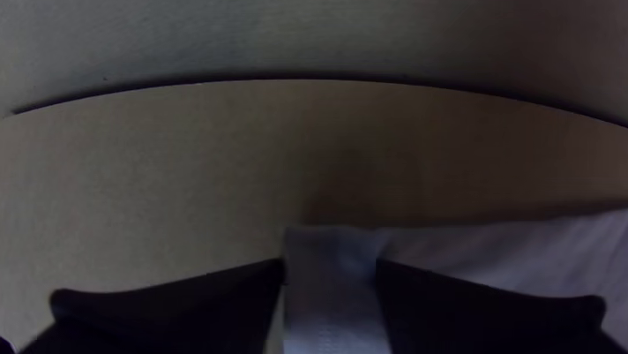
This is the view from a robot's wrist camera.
Q: From this vantage point, how far off is the surface at x=203, y=7 in cm? Format: JSON
A: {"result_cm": 12.9}
Q: From this vantage point, how far off is the surface at x=128, y=139 in cm? Format: JSON
A: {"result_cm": 15.0}
Q: From this vantage point, how far off is the surface at x=158, y=25 in cm? Format: JSON
A: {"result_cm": 13.7}
Q: From this vantage point, how far off is the surface at x=271, y=142 in cm? Format: JSON
A: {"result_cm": 14.6}
Q: From this vantage point, how far off is the surface at x=295, y=100 in cm? Format: JSON
A: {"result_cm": 15.4}
Q: From this vantage point, how far off is the surface at x=505, y=26 in cm? Format: JSON
A: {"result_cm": 12.4}
Q: What's the distance from my viewpoint to the surface at x=93, y=139 in cm? Format: JSON
A: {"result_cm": 15.2}
Q: Tell me the distance between the surface at x=93, y=139 and the surface at x=128, y=139. I need it in cm. Format: JSON
A: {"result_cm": 3.1}
